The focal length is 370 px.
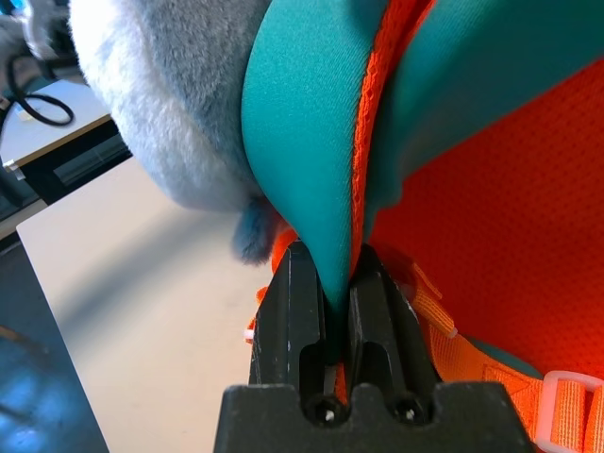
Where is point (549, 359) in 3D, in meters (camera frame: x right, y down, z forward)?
(0.114, 0.060, 0.166)

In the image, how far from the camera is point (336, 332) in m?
0.098

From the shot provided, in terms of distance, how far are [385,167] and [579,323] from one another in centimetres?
12.2

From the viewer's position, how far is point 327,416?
2.49 inches

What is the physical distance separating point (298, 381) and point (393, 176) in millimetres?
57

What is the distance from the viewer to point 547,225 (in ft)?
0.459

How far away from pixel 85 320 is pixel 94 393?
10.1 centimetres

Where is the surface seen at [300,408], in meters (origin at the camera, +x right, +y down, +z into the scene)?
(0.001, 0.030, 0.060)

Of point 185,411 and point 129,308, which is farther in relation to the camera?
point 129,308

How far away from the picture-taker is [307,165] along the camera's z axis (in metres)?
0.097

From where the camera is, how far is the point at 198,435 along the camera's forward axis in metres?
0.248

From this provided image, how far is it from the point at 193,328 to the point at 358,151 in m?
0.280

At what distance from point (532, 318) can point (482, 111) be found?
109 millimetres

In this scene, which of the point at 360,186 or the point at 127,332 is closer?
the point at 360,186

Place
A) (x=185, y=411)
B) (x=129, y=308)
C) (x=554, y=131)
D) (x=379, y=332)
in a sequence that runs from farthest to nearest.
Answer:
(x=129, y=308), (x=185, y=411), (x=554, y=131), (x=379, y=332)

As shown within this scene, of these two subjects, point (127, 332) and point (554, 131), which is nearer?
point (554, 131)

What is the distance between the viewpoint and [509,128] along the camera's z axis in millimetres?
130

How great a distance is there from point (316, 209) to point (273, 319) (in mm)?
31

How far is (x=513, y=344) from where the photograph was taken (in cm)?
17.1

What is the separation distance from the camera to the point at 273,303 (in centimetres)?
9.1

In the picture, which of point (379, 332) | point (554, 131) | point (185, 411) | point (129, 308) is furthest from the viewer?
point (129, 308)

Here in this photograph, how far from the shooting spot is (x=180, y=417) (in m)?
0.263

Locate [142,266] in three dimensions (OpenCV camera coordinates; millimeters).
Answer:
(-175, 47, 425)
